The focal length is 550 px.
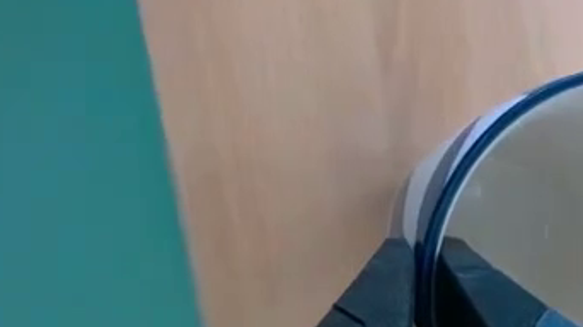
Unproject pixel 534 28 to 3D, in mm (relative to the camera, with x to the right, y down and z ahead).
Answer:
(100, -56, 217)

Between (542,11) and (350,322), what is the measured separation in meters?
0.195

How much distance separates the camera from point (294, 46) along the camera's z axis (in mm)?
204

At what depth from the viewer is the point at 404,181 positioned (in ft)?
0.666

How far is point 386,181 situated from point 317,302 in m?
0.052

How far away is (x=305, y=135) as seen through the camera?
204 millimetres

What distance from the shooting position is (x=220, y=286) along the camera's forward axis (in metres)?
0.199

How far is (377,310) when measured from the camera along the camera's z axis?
73 mm

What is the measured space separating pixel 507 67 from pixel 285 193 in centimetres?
10.3

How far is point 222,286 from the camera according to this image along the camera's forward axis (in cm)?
19.9

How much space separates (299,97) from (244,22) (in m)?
0.032

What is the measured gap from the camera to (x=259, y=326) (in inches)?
7.90

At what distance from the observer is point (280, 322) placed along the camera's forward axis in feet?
0.661

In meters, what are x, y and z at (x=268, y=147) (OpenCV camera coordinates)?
(-0.007, -0.006, 0.202)

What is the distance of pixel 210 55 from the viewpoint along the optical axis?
200mm

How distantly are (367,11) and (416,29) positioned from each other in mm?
21

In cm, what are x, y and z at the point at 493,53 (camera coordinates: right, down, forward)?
(8.1, -4.4, 21.4)

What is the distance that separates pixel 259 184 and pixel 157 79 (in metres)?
0.049
